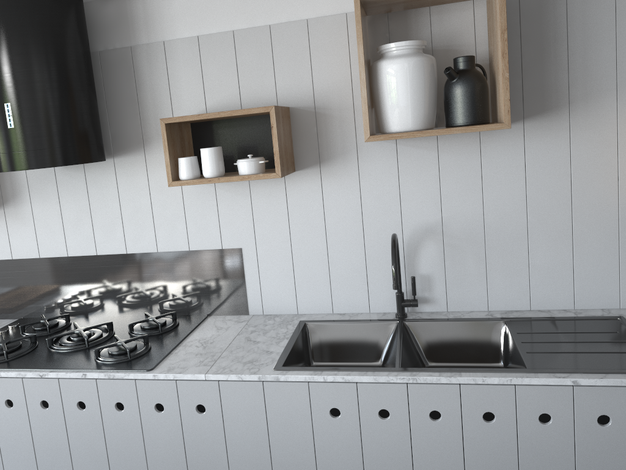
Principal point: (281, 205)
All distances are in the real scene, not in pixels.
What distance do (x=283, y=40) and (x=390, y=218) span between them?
0.82 metres

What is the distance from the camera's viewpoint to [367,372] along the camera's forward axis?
169 centimetres

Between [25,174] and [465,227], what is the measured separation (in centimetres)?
195

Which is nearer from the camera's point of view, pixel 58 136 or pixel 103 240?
pixel 58 136

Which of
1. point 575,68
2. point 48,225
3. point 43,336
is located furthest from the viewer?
point 48,225

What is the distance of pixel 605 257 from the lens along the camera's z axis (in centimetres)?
198

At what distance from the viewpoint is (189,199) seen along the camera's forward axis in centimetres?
233

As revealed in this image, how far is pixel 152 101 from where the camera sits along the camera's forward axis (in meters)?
2.30

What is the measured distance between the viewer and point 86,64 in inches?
84.1

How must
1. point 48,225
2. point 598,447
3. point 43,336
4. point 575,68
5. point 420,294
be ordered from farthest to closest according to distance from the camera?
point 48,225 → point 43,336 → point 420,294 → point 575,68 → point 598,447

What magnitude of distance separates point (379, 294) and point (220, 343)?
665mm

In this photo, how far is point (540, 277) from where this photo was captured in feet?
6.70

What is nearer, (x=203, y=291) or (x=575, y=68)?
(x=575, y=68)

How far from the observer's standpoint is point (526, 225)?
2.03 meters

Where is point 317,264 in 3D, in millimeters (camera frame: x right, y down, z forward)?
(149, 243, 2240)

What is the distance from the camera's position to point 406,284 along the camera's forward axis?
2.17 metres

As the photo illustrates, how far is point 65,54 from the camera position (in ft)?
6.68

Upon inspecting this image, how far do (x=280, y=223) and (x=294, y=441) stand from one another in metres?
0.85

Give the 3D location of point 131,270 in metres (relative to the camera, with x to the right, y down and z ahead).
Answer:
(-0.68, 0.29, 2.45)

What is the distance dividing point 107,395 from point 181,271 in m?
0.64

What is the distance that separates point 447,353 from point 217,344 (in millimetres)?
867

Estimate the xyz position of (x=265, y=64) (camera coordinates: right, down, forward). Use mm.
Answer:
(-67, -566, 2162)

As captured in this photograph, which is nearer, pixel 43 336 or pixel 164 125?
pixel 164 125
